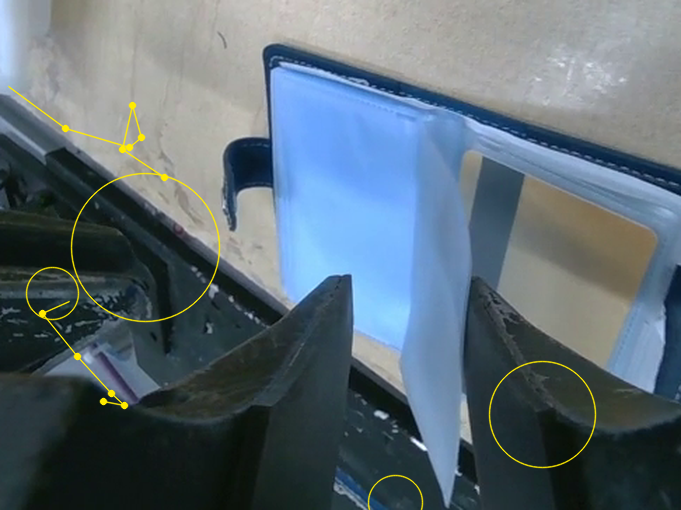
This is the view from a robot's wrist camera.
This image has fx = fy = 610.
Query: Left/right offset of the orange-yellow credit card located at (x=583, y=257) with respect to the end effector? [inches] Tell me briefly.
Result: Looks like 1.8 inches to the right.
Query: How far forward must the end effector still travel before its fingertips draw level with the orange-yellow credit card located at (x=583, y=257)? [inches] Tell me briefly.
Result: 0.4 inches along the approach axis.
